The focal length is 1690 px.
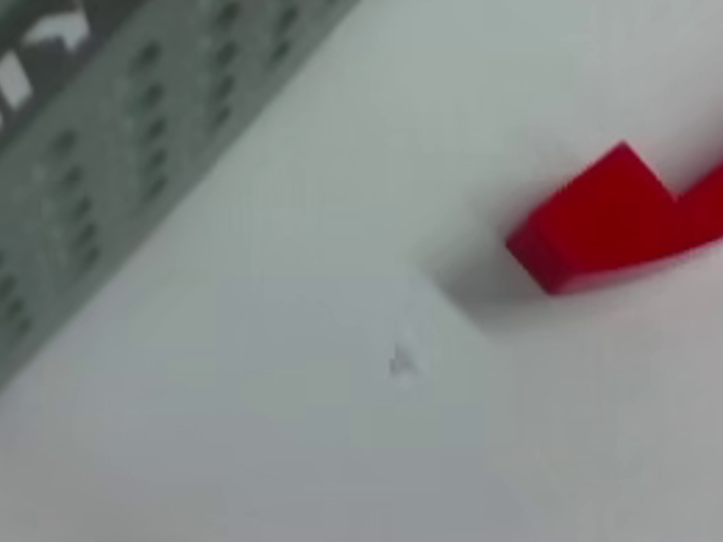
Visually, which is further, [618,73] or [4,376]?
[618,73]

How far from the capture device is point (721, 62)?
22.7 centimetres

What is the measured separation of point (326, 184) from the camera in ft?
0.714

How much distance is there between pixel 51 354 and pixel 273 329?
0.092 ft

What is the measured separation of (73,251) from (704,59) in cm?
9.7

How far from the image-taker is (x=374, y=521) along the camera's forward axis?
21.0cm

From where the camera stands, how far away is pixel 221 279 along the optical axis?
0.213m

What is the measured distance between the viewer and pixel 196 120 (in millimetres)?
170

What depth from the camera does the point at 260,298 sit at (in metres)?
0.214

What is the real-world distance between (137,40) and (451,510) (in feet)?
0.322

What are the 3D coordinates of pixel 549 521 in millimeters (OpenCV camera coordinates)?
(23, 30, 213)

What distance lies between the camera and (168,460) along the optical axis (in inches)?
8.22

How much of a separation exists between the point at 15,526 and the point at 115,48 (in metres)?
0.094

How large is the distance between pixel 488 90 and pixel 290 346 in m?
0.043

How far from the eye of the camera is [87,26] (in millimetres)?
118

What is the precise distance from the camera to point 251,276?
0.214 meters

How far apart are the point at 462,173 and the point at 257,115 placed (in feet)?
0.090

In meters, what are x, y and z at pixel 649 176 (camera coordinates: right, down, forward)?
(0.034, -0.012, 0.208)

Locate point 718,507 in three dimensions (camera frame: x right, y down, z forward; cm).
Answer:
(4.3, 2.9, 21.6)
